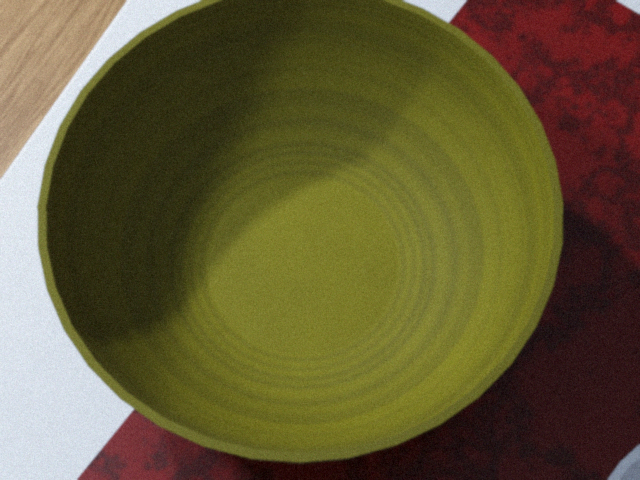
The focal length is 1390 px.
How far away from the viewer does the bowl located at (300, 224) sit in inches? Return JSON. -> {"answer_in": 20}
distance camera point (176, 241)
I need it in inches. Return JSON. -> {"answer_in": 20}
I want to know how far point (254, 388) is from the camera. I need it in inches. Return JSON. -> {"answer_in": 19}
Taking depth into account, what's the distance between point (271, 12) and the bowl located at (300, 224) in inches? Return JSON. -> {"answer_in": 3}
Judge whether point (271, 12) lies more than 45 inches away from the camera. Return JSON. -> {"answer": false}
please estimate depth for point (67, 352)
I need it in inches. Return JSON. -> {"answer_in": 20}
Point (176, 241) to point (67, 352), how far in inches? Return JSON. -> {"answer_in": 2}
